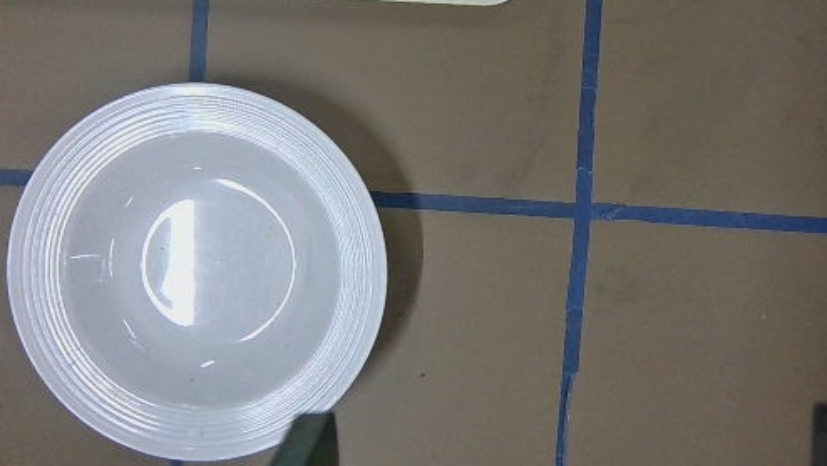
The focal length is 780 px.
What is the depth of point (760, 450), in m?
0.493
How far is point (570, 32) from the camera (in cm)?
48.5
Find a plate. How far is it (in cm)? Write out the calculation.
Position in the image: (198, 270)
Edges: (7, 273), (385, 273)
Size in pixels = 385 − 7 = 378 px
True size ≈ 22.2 cm
Depth = focal length × true size / size in pixels = 780 × 22.2 / 378 = 45.8 cm
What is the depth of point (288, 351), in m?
0.475
